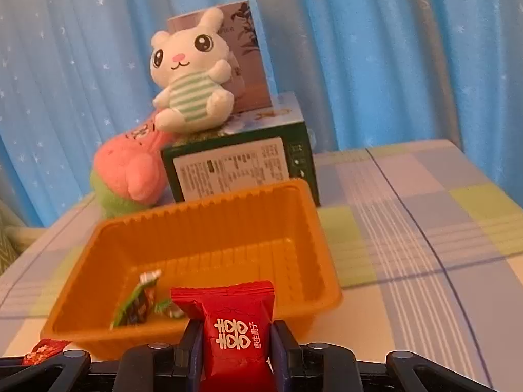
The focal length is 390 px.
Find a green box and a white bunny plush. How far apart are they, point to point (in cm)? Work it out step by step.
Green box: at (262, 147), depth ≈ 49.7 cm
White bunny plush: at (190, 66), depth ≈ 49.3 cm
Difference in the image plane ≈ 15.3 cm
Depth difference = 49.7 - 49.3 = 0.4 cm
Total distance = √(difference in the image plane² + depth difference²) = √(15.3² + 0.4²) = 15.3 cm
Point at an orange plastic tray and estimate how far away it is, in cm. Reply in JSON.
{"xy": [256, 233], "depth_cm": 46.5}
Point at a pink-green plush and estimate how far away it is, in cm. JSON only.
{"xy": [128, 177], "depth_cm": 58.7}
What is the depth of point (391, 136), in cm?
77.2
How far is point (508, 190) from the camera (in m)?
0.715
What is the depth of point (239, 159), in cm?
50.7
